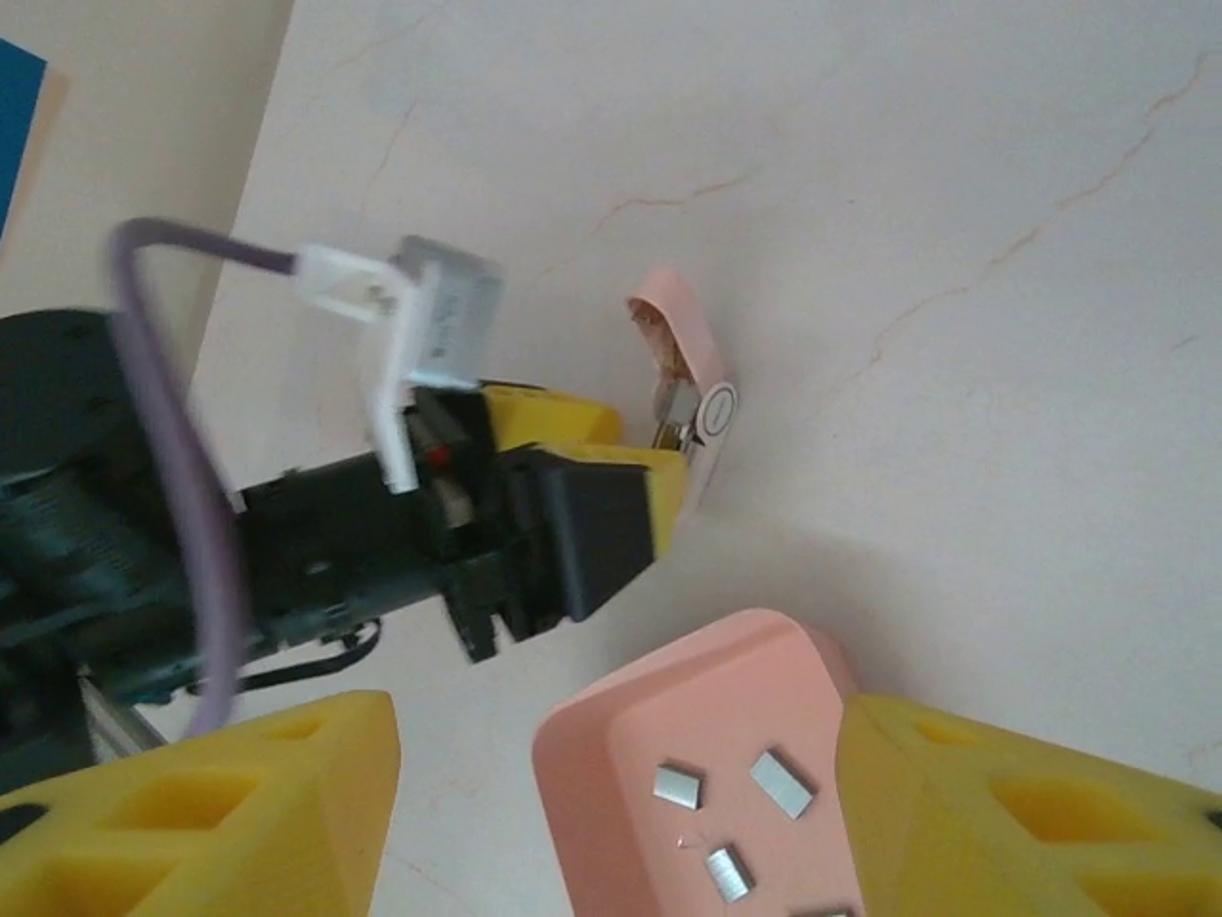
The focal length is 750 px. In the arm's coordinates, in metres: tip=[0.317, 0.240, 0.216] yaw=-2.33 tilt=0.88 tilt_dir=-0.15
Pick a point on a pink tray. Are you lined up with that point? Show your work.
Pink tray: at (757, 682)
Spot straight below the gripper: (952, 661)
Error right in the image ≈ -0.070 m
Error up in the image ≈ -0.009 m
Image right, in the arm's axes = (cos(yaw), sin(yaw)) = (cos(-2.33), sin(-2.33)) = (-0.688, -0.725)
Image up, in the arm's axes = (-sin(yaw), cos(yaw)) = (0.725, -0.688)
Move = error right × image right + error up × image up = -0.070 × (-0.688, -0.725) + (-0.009) × (0.725, -0.688) = (0.042, 0.057) m
Target = tip + move = (0.317, 0.240) + (0.042, 0.057) = (0.359, 0.297) m
Length of the move = √(0.042² + 0.057²) = 0.071 m
Lined up (within 0.02 m)? 0.071 ≥ 0.02, so no
